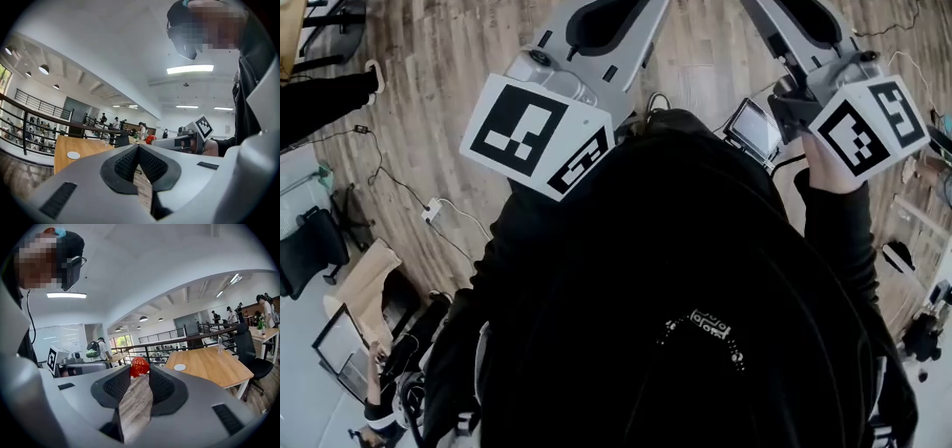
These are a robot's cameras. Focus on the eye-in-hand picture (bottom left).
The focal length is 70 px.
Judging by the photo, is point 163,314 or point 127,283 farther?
point 163,314

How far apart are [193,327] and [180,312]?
5.783ft

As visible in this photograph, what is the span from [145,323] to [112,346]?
169.28 inches

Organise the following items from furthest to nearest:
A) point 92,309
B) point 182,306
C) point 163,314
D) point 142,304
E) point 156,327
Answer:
point 156,327, point 163,314, point 182,306, point 92,309, point 142,304

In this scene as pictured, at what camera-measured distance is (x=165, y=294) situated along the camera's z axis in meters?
1.32

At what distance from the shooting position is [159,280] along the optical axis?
127.3 centimetres

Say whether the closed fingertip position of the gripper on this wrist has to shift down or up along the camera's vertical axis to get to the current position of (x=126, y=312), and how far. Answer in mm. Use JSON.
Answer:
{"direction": "up", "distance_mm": 768}

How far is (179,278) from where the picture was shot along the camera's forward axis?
998 mm

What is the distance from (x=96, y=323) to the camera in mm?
2571

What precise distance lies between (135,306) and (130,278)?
1.04m

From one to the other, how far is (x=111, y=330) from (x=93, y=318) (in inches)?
124.13

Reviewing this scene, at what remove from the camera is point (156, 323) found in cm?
686.6

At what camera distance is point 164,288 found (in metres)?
1.23

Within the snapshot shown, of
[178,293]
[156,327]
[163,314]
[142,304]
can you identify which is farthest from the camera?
[156,327]

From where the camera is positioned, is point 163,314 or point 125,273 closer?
point 125,273

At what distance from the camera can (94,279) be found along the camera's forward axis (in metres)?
1.54

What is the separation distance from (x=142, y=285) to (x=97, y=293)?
1.91 meters

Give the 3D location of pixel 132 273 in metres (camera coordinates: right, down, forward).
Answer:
(-0.230, -1.985, 1.705)

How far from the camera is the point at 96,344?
4.427ft

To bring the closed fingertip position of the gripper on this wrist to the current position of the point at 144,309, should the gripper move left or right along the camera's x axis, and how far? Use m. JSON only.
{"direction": "right", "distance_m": 0.357}

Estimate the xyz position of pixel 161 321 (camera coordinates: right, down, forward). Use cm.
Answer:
(228.3, -128.2, 651.6)

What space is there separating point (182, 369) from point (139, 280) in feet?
7.44

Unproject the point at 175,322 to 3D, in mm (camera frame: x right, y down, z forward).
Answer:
(3430, -1170, 5906)

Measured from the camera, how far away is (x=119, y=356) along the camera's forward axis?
7.068 feet

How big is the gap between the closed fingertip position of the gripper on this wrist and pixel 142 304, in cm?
176.9

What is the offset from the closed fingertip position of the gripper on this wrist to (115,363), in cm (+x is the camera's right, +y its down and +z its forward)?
(-122.7, 143.9, 300.9)

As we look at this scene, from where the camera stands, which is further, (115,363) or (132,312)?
(115,363)
